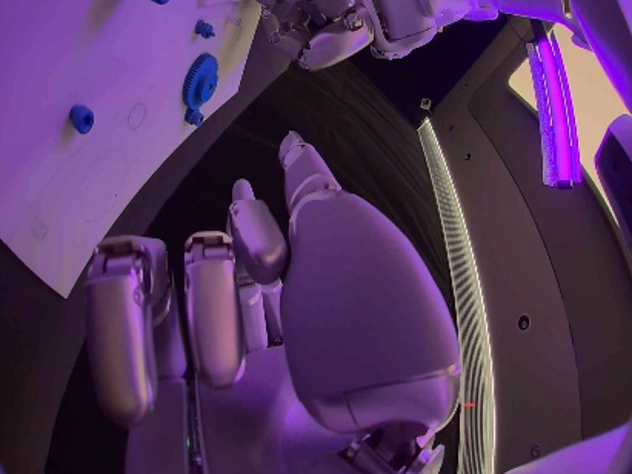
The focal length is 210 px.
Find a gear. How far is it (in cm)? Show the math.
Position in the image: (202, 82)
Endpoints: (188, 108), (213, 57)
Span in pixels = sqrt((213 - 188)^2 + (108 - 57)^2) = 57 px
Actual span ≈ 6.1 cm
Depth = focal length * actual span / span in pixels = 210 * 6.1 / 57 = 22.5 cm
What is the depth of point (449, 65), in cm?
190.5
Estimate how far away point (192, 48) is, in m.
0.18
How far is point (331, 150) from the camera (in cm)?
111.7
